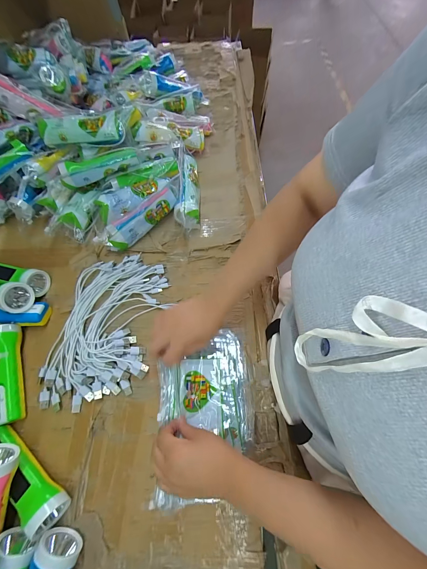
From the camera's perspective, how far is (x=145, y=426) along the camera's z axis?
1.308 ft

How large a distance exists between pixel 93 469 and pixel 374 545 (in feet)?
1.21

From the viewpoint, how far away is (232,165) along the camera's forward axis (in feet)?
2.16

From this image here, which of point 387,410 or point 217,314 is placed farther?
point 217,314

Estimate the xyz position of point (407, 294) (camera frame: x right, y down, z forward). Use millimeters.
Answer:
(108, 6, 139)

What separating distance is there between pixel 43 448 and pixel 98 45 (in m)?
1.04

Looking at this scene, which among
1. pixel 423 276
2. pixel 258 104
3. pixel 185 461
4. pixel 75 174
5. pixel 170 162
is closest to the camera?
pixel 423 276

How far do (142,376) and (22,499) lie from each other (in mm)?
216

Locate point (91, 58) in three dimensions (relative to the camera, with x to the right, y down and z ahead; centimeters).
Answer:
(-36.9, -68.4, 76.7)

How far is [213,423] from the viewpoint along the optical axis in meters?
0.39

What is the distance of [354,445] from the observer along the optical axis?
156 mm

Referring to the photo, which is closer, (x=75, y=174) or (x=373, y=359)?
(x=373, y=359)

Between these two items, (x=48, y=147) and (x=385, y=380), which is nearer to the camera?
(x=385, y=380)

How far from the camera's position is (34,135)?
1.878ft

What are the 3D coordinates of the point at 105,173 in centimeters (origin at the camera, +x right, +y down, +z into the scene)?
(-23.6, -24.1, 54.7)

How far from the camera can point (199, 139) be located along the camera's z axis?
63.7cm

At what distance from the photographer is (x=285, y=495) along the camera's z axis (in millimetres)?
261

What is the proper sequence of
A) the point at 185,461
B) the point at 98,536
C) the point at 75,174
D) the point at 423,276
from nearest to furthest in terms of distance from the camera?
the point at 423,276 → the point at 185,461 → the point at 98,536 → the point at 75,174

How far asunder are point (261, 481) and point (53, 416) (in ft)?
1.14

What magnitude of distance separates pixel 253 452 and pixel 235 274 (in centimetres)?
27.1

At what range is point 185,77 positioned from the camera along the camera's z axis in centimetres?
76.7

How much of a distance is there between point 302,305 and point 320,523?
216mm

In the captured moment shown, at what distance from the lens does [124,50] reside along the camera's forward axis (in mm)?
814
